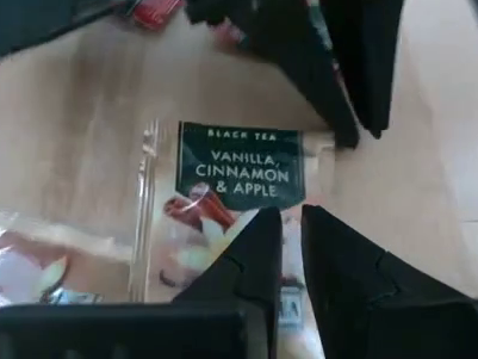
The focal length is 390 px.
Figure out the distance from the fingertips to the beige tea packet near (x=230, y=173). Measure in m.
0.027 m
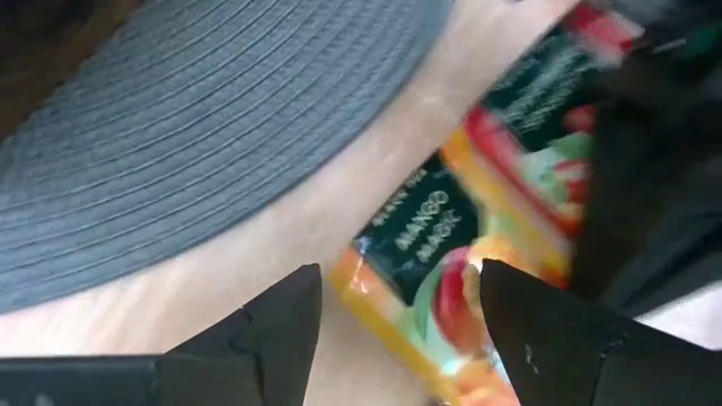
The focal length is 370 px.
Figure out the distance from the fingertips to the orange mango tea packet near (x=434, y=254). Measure in m.
0.012 m
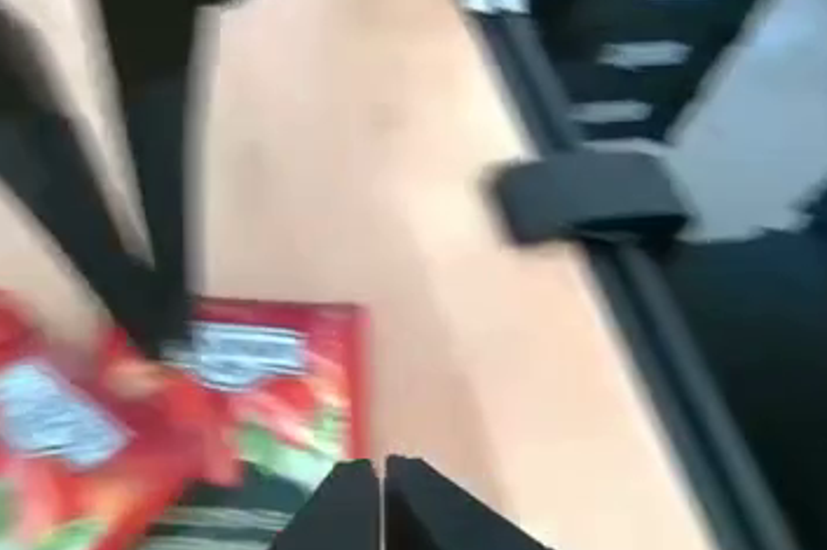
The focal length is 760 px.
Figure out the distance from the fingertips to the red packet near (x=247, y=394).
(1) 0.072 m (2) 0.295 m (3) 0.145 m
1
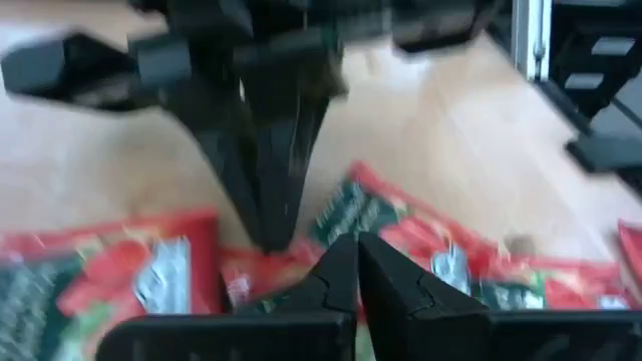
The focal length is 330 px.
Figure out the distance from the fingertips to the red packets near (x=140, y=271).
(1) 0.078 m (2) 0.396 m (3) 0.134 m (4) 0.231 m
1
